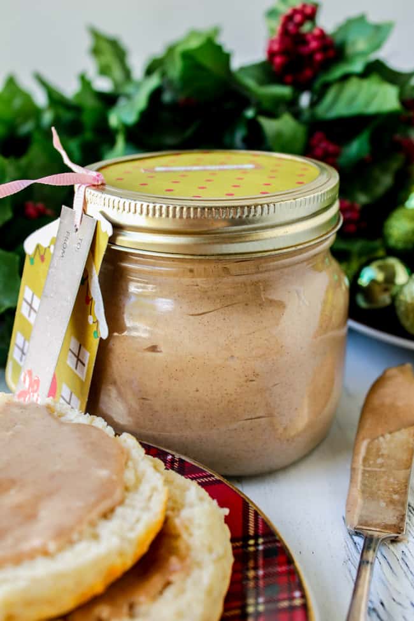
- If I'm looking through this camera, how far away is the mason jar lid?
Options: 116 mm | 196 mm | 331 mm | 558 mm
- 331 mm
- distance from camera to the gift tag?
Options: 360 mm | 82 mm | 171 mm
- 360 mm
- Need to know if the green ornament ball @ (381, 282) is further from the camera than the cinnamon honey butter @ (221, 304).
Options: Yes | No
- Yes
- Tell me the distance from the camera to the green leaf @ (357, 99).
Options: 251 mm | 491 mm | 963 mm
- 491 mm
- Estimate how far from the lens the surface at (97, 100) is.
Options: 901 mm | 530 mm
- 530 mm
